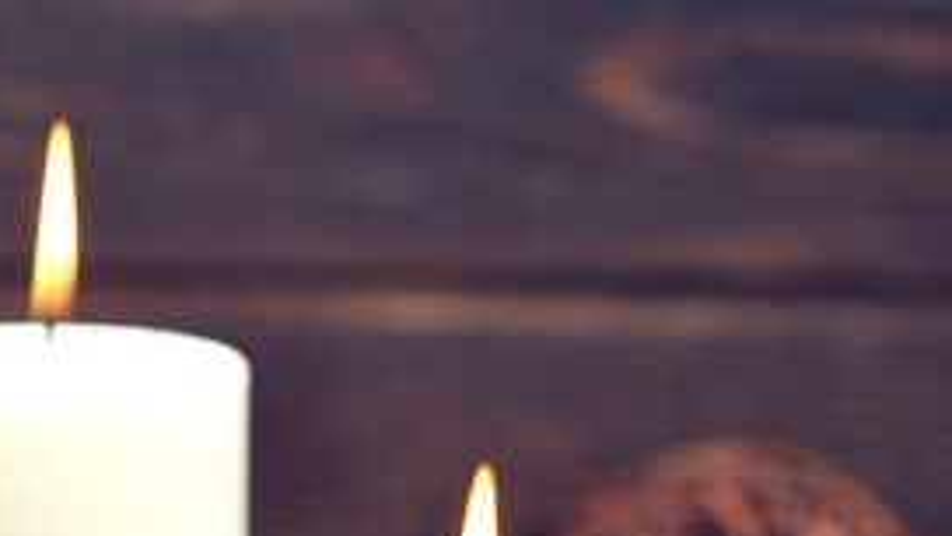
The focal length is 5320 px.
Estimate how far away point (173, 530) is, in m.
0.969
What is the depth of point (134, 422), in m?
0.958
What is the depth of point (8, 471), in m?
0.955
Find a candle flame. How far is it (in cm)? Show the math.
Location: (57, 232)
Endpoints: (50, 320), (61, 124)
Apparent span = √((61 - 50)² + (320 - 124)²) = 196 px
True span ≈ 3.7 cm
Distance = focal length × true span / apparent span = 5320 × 3.7 / 196 = 100.4 cm
